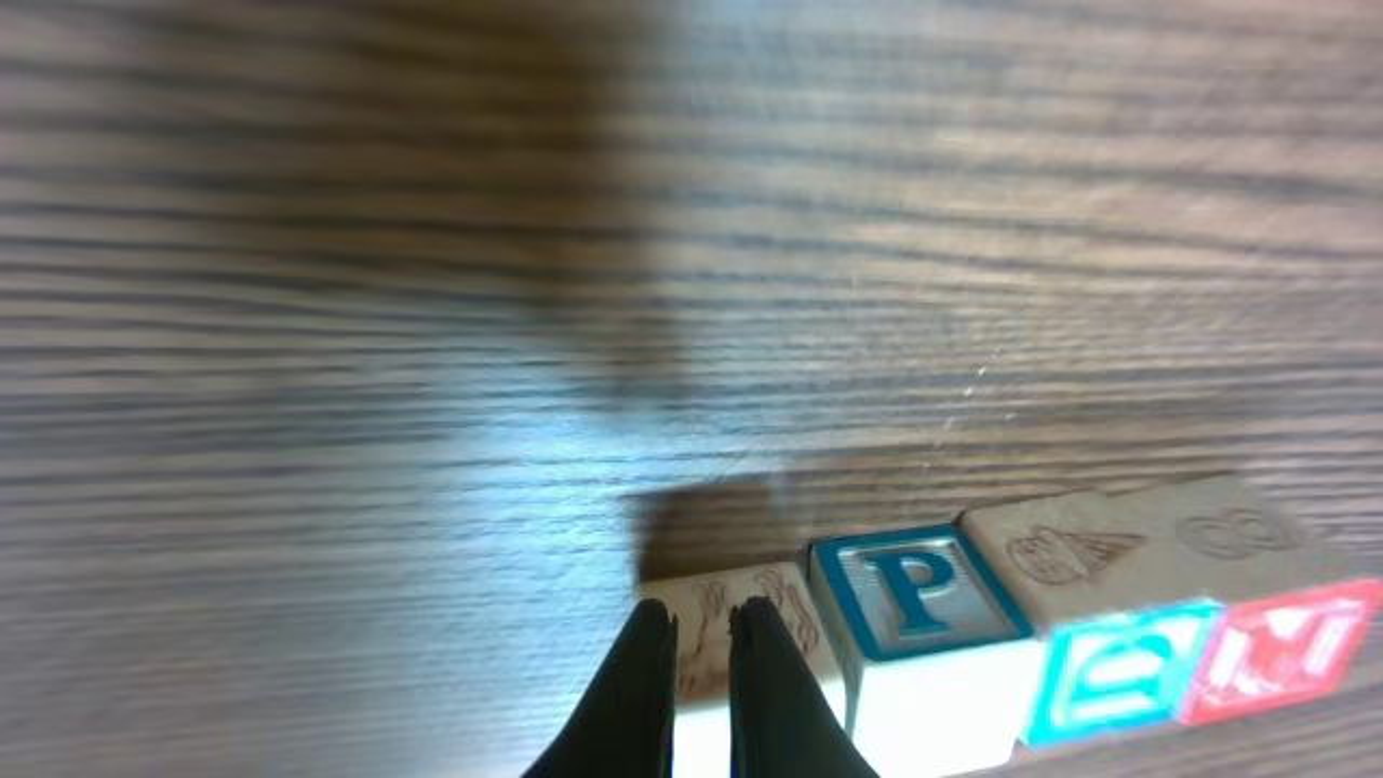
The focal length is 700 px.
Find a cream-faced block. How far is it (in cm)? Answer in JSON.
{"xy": [938, 649], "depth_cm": 11.1}
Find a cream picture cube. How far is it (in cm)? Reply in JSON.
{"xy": [1198, 608], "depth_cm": 11.4}
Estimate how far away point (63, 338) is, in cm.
9.4
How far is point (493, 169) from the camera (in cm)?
9.3
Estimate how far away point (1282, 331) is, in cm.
12.7
